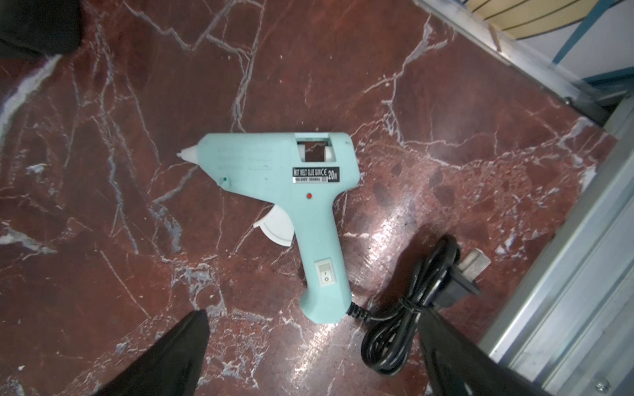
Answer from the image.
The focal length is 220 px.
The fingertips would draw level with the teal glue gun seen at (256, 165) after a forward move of 64 mm.
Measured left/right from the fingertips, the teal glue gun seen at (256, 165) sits 34 mm to the left.
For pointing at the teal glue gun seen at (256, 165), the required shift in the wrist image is up.
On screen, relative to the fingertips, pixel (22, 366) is lower.
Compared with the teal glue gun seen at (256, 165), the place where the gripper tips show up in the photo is lower.
